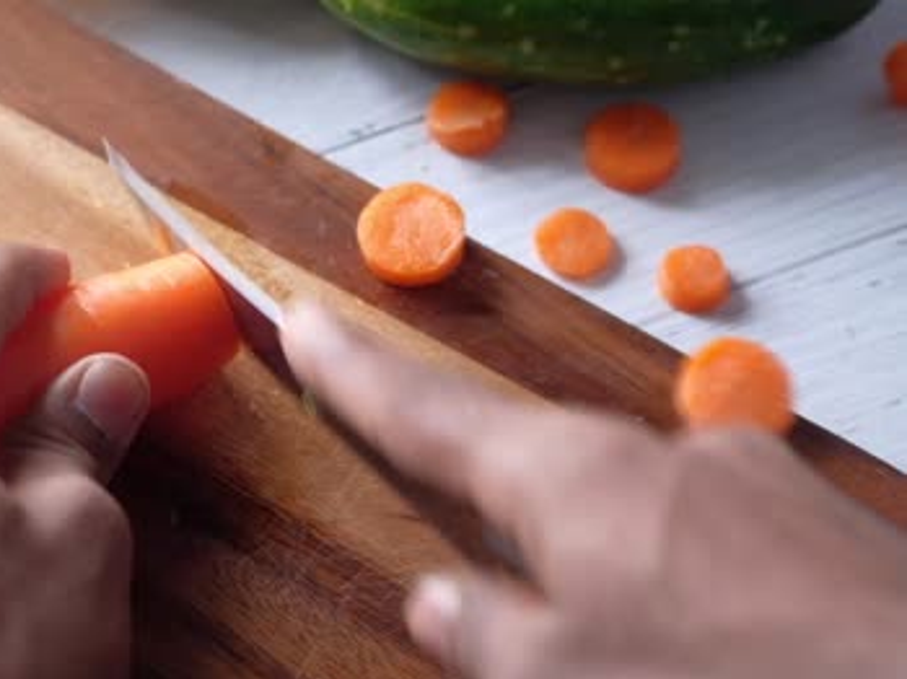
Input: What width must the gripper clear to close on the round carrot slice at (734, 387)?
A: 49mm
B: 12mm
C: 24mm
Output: C: 24mm
